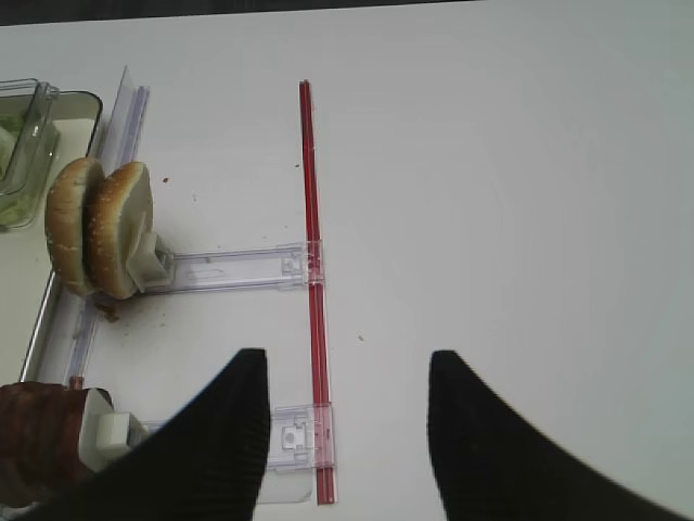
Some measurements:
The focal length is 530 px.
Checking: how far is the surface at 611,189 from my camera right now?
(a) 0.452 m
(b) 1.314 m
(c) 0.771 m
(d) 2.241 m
(a)
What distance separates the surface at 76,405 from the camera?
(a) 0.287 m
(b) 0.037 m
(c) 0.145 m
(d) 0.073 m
(a)
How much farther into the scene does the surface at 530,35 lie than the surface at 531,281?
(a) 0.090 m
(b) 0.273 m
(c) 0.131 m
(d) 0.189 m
(d)
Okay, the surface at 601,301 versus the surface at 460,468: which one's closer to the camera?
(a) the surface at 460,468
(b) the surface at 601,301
(a)
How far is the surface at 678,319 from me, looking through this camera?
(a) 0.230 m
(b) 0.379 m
(b)
